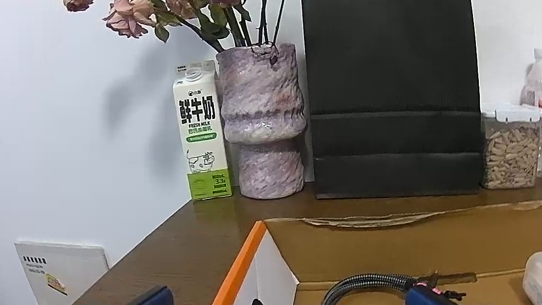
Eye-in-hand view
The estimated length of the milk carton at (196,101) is 23 centimeters.
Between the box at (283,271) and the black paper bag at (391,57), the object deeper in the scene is the black paper bag.
